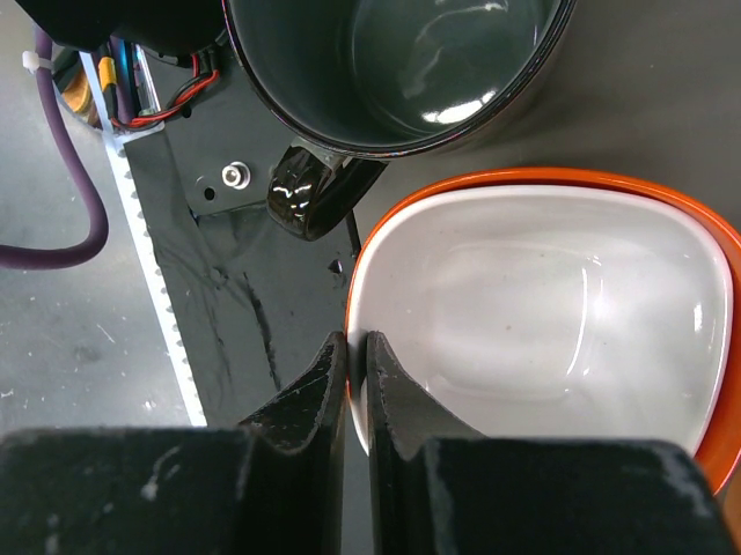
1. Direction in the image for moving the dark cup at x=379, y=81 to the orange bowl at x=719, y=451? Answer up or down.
Down
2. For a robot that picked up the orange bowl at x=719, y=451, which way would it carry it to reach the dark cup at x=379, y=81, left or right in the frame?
Left
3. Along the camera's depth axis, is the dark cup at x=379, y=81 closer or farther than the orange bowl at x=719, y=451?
Farther
